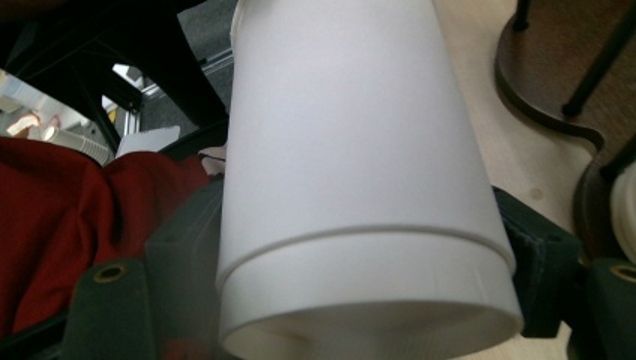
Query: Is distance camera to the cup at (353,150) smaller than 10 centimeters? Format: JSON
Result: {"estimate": true}
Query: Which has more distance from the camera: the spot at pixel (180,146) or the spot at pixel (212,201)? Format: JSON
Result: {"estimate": "spot at pixel (180,146)"}
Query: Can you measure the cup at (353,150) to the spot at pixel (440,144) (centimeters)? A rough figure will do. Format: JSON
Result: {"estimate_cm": 2}
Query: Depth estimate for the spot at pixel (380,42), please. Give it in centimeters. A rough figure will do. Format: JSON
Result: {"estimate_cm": 7}
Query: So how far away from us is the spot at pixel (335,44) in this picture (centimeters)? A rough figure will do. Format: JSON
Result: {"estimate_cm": 7}
